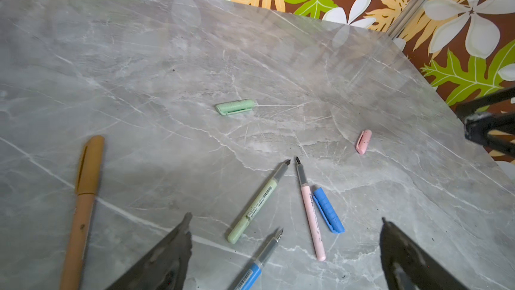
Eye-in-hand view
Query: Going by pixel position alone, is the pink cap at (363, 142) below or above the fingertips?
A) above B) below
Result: A) above
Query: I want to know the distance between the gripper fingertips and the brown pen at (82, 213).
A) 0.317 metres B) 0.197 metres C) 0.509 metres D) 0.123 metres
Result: B) 0.197 metres
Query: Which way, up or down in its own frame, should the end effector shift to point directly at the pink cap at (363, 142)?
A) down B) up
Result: A) down
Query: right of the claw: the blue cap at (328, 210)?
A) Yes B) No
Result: A) Yes
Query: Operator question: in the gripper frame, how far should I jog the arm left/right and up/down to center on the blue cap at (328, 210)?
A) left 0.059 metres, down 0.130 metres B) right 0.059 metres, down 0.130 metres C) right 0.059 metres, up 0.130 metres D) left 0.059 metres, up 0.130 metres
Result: B) right 0.059 metres, down 0.130 metres
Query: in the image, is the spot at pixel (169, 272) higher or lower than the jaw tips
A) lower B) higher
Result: A) lower
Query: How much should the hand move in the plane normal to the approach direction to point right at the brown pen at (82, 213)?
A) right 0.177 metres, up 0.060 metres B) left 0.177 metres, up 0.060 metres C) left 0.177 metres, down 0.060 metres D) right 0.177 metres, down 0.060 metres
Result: C) left 0.177 metres, down 0.060 metres
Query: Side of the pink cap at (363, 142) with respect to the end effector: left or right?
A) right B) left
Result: A) right
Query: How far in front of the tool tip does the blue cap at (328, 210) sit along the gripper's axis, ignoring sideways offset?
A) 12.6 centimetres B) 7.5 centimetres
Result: A) 12.6 centimetres
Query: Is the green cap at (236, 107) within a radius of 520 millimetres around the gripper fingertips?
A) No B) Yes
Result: B) Yes
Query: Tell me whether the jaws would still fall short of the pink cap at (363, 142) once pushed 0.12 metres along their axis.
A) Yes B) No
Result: A) Yes
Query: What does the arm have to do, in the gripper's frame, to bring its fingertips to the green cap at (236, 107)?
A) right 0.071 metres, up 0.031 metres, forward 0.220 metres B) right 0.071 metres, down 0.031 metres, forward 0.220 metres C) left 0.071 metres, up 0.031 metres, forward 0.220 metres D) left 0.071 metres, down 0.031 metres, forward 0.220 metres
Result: D) left 0.071 metres, down 0.031 metres, forward 0.220 metres
